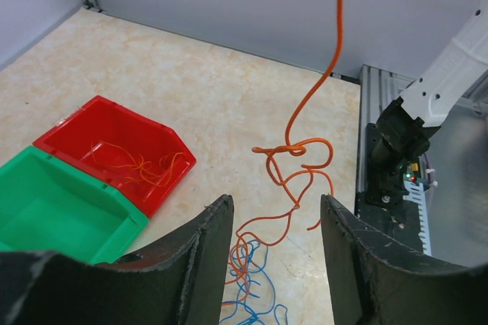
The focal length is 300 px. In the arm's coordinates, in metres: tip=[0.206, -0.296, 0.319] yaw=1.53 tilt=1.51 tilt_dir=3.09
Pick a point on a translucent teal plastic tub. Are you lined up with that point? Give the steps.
Translucent teal plastic tub: pixel (52, 209)
Spot straight below the gripper: (247, 315)
Offset right in the picture ≈ -0.293 m
Offset up in the picture ≈ 0.128 m
Picture right, in the arm's axes = (cos(yaw), sin(yaw)) = (cos(1.53), sin(1.53)) = (0.041, 0.999)
Picture up, in the arm's axes = (-sin(yaw), cos(yaw)) = (-0.999, 0.041)
Move = offset right · picture right + offset up · picture up = -0.293 · (0.041, 0.999) + 0.128 · (-0.999, 0.041) = (-0.140, -0.287) m
Goal = tip + move = (0.206, -0.296) + (-0.140, -0.287) = (0.066, -0.583) m
Distance to move = √((-0.140)² + (-0.287)²) = 0.319 m
Lined up (within 0.02 m)? 0.319 ≥ 0.02, so no
